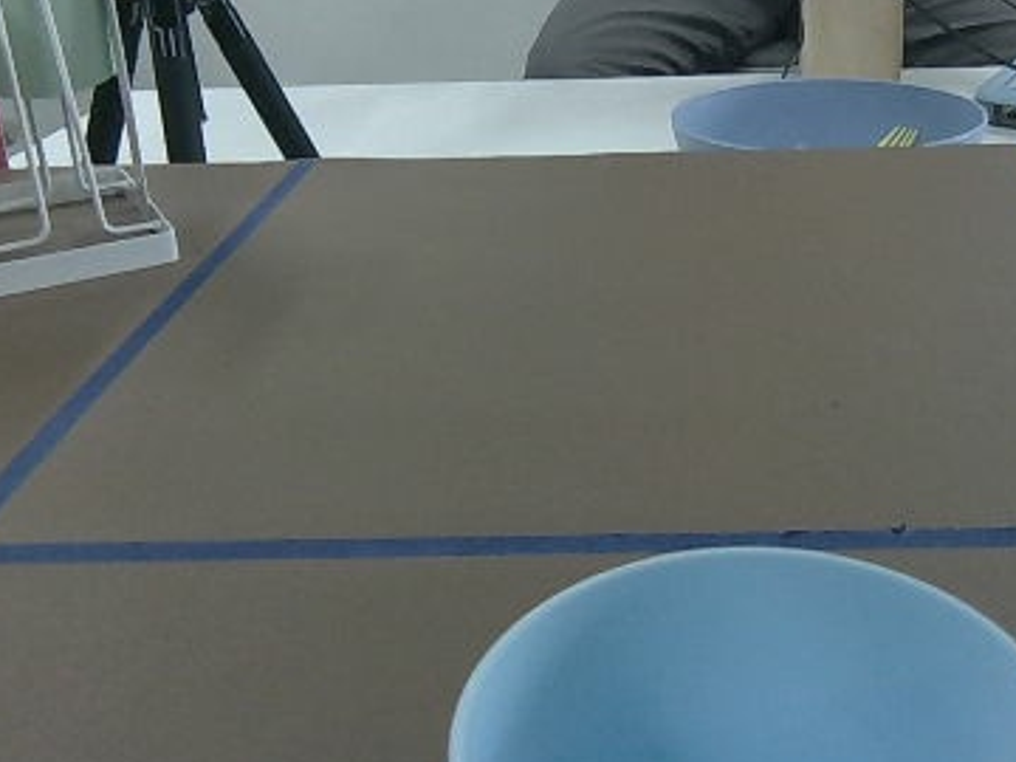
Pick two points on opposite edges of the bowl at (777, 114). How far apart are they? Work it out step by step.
Real size ≈ 19.9 cm
Edge pixels: (672, 116), (983, 111)
Size in pixels = √((983 − 672)² + (116 − 111)²) = 311 px
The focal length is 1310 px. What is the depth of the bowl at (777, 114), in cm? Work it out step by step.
Distance from the camera = focal length × real size ÷ size in pixels = 1310 × 19.9 ÷ 311 = 83.8 cm
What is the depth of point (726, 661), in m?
0.20
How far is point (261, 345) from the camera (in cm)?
49.8
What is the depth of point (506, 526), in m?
0.37
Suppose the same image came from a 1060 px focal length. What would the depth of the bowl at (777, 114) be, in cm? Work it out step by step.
Distance from the camera = focal length × real size ÷ size in pixels = 1060 × 19.9 ÷ 311 = 67.8 cm
